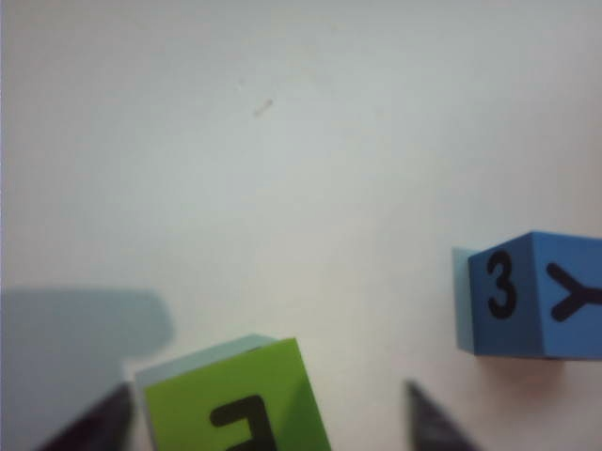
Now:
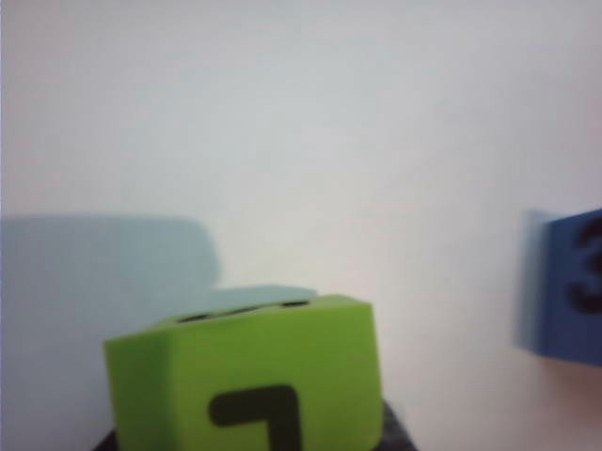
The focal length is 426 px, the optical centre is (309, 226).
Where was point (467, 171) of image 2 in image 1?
[411, 224]
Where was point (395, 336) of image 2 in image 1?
[369, 349]
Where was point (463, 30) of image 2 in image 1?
[398, 125]
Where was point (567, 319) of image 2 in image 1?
[489, 325]
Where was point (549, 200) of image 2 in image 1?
[472, 240]
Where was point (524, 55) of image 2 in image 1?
[443, 139]
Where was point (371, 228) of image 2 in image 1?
[345, 270]
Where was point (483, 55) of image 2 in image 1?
[414, 141]
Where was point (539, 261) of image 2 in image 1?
[468, 285]
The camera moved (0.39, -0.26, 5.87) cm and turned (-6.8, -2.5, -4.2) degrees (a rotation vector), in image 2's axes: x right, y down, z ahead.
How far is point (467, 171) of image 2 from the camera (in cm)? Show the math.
In image 1: (411, 224)
Lens distortion: small
Corrected for the turn = (411, 224) rotated by (6.8, 2.5, 4.2) degrees = (433, 181)
Shift in x = 433 - 467 = -34 px
Pixels from centre = 433 - 309 = 124 px
Depth = (focal length * move right - pixels from centre * move ahead) / shift = (426 * 0.39 - 124 * 5.87) / (-34) = (166.14 - 727.88) / (-34) = -561.74 / (-34) = 16.5 cm
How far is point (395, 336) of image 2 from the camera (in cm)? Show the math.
In image 1: (369, 349)
Lens distortion: small
Corrected for the turn = (369, 349) rotated by (6.8, 2.5, 4.2) degrees = (379, 301)
Shift in y = 301 - 336 = -35 px
Pixels from centre = 301 - 226 = 75 px
Depth = (focal length * move down - pixels from centre * move ahead) / shift = (426 * (-0.26) - 75 * 5.87) / (-35) = (-110.76 - 440.25) / (-35) = -551.01 / (-35) = 15.7 cm
